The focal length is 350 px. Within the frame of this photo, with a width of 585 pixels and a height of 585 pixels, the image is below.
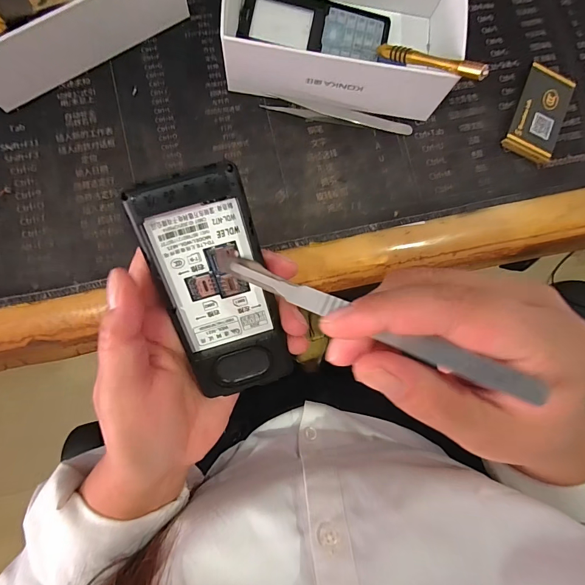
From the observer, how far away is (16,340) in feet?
0.874

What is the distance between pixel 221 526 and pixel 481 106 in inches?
15.13

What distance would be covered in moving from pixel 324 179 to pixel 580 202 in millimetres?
239

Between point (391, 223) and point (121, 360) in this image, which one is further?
point (391, 223)

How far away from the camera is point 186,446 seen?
7.94 inches

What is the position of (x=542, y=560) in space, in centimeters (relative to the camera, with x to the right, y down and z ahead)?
(12.2, 13.1, 17.3)

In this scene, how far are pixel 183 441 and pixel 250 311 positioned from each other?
82mm

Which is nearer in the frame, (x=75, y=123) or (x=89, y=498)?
(x=89, y=498)

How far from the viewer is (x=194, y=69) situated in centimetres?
29.3

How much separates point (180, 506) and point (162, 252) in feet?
0.584

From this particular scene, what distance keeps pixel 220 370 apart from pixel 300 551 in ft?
0.354

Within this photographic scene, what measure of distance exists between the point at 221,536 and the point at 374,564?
3.37 inches

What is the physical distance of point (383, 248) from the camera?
29.7cm

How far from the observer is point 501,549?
18.0 centimetres

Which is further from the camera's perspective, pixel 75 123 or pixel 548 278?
pixel 548 278

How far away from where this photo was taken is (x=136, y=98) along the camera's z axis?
0.285 metres

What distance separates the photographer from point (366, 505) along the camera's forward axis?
0.201 m

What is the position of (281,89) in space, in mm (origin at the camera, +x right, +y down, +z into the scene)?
(-9, -162, 280)

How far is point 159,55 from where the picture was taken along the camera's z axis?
0.956ft

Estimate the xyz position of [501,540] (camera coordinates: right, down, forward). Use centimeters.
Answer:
(10.8, 12.8, 18.2)

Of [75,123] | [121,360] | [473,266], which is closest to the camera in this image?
[121,360]

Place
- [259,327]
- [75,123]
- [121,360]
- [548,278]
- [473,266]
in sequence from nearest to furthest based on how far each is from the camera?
[121,360]
[259,327]
[75,123]
[473,266]
[548,278]

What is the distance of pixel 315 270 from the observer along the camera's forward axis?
291mm
